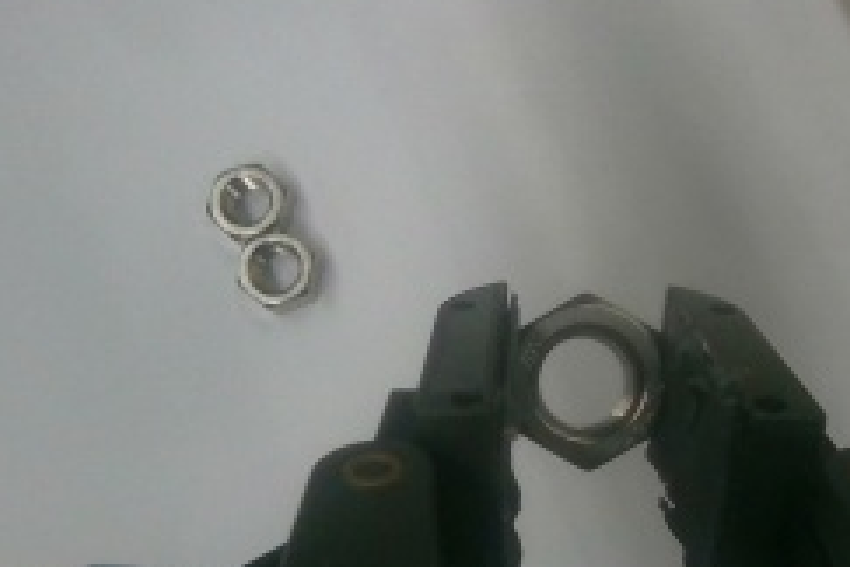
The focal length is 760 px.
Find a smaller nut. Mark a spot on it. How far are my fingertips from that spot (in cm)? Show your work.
Where the fingertips would meet: pixel (569, 354), depth: about 11.2 cm
Smaller nut: pixel (250, 197), depth: about 22.7 cm
Forward = object depth - fingertip depth = 22.7 - 11.2 = 11.5 cm
Right of the fingertips: about -8.6 cm
Down from the fingertips: about -4.0 cm
Total distance = sqrt(forward^2 + right^2 + down^2) = sqrt(11.5^2 + (-8.6)^2 + (-4.0)^2) = 14.9 cm
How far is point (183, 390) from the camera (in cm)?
21.9
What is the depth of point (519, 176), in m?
0.233
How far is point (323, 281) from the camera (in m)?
0.226
